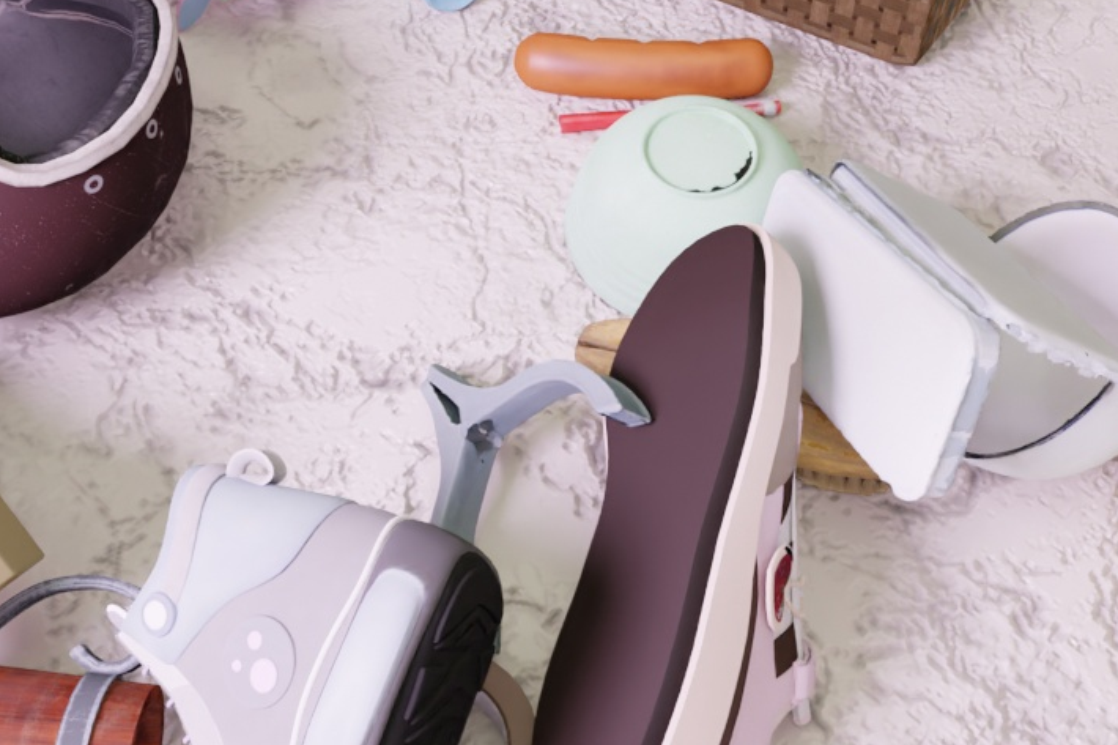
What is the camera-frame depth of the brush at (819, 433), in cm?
77.1
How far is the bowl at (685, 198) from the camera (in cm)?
83.6
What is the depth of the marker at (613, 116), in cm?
91.1
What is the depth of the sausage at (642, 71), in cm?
91.4
